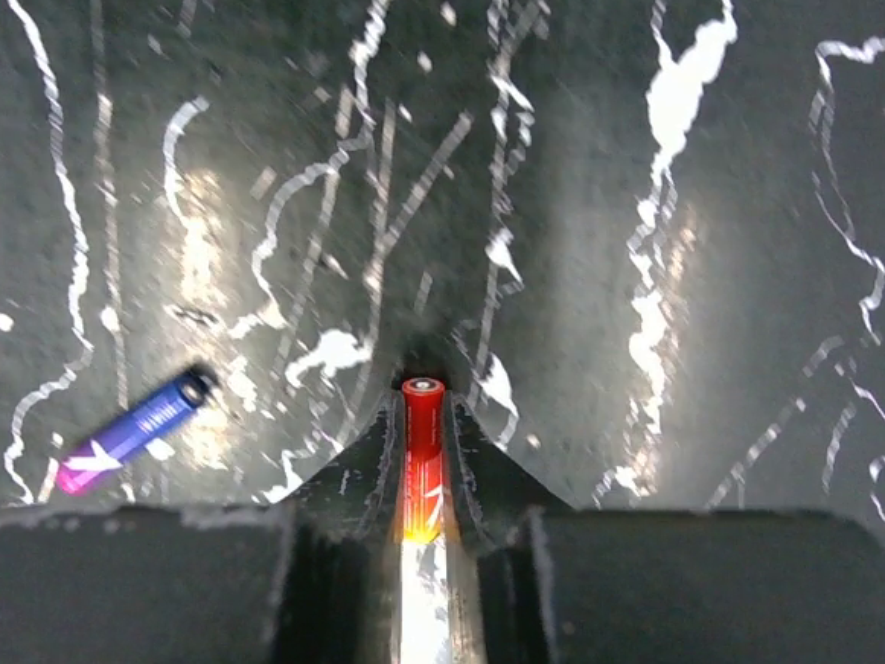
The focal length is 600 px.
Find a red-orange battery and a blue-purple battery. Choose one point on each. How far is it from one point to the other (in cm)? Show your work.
Red-orange battery: pixel (422, 393), depth ≈ 14.5 cm
Blue-purple battery: pixel (172, 402), depth ≈ 14.3 cm
Gap across the image ≈ 6.0 cm
Depth gap = 14.5 - 14.3 = 0.2 cm
Straight-line distance = √(gap across the image² + depth gap²) = √(6.0² + 0.2²) = 6.0 cm
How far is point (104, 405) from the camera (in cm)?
15.3
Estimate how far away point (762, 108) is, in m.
0.13
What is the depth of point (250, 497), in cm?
16.2
